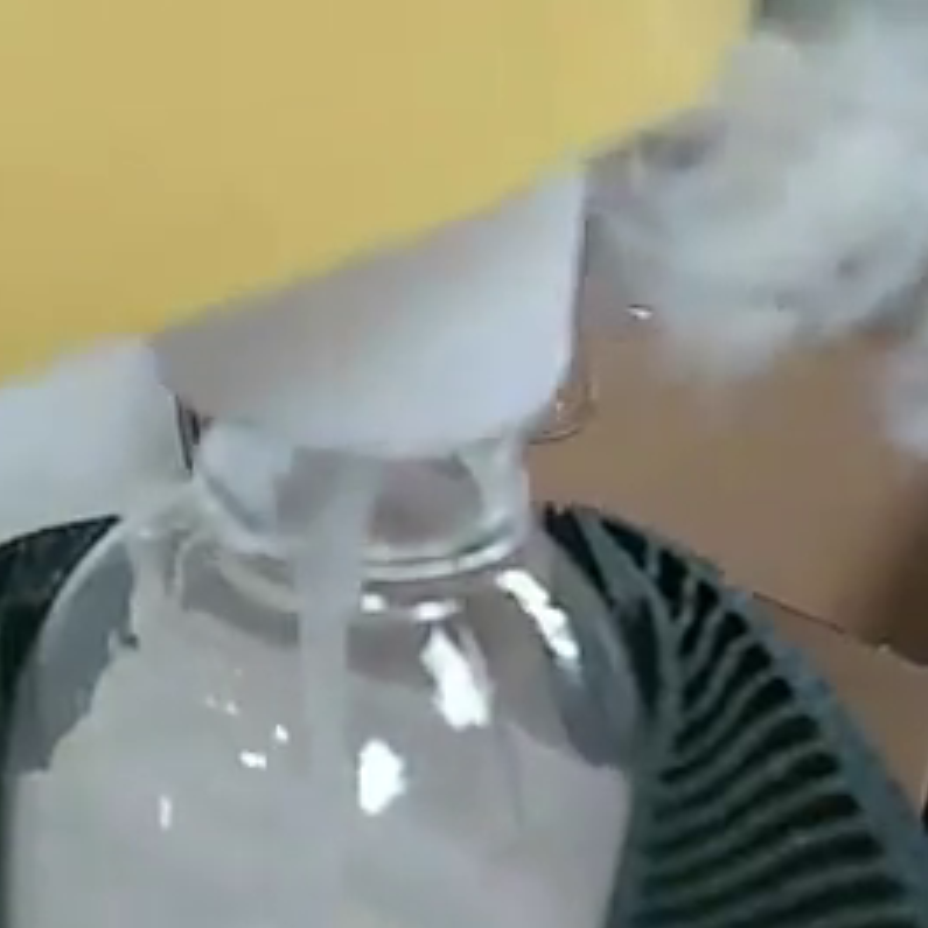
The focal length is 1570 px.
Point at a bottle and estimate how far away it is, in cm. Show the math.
Pixel: (320, 740)
Opposite edges: (19, 703), (635, 703)
Size in pixels = 635 - 19 = 616 px
Physical size ~ 4.3 cm
Depth = focal length * physical size / size in pixels = 1570 * 4.3 / 616 = 11.0 cm
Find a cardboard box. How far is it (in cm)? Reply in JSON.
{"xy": [919, 583], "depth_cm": 31.1}
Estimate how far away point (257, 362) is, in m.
0.09
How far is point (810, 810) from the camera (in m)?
0.10
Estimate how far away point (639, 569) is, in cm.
12.0
